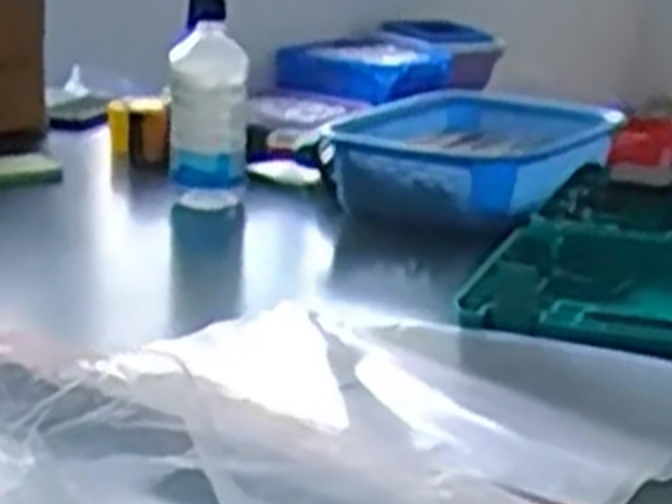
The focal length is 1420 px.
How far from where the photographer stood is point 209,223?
1.229 meters

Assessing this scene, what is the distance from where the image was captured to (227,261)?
124.6 cm

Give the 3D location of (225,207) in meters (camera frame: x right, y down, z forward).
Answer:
(-0.096, -0.039, 1.218)

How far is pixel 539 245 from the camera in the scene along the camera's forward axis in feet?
3.354

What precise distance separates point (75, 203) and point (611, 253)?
1.889ft

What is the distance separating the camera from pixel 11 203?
1302 mm

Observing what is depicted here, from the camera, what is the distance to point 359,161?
3.913 ft

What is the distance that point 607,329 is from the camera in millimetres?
850

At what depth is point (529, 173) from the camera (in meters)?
1.143

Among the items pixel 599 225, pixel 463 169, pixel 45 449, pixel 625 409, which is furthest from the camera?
pixel 463 169

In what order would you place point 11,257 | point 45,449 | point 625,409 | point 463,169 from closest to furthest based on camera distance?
1. point 45,449
2. point 625,409
3. point 463,169
4. point 11,257

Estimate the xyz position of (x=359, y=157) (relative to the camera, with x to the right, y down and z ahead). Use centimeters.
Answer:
(1.9, -7.9, 119.2)

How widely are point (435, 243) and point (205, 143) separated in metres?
0.208

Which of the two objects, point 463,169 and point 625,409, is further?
point 463,169

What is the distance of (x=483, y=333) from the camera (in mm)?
856

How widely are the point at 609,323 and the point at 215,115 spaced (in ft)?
1.426

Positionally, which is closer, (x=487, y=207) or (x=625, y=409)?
(x=625, y=409)

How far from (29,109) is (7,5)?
195 mm

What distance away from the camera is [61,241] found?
1.316 meters

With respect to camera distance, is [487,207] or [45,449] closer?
[45,449]

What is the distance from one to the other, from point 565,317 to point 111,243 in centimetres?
58.6

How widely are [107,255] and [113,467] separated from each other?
0.877 meters

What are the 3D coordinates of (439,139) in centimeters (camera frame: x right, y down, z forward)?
(9.6, -10.6, 133.9)
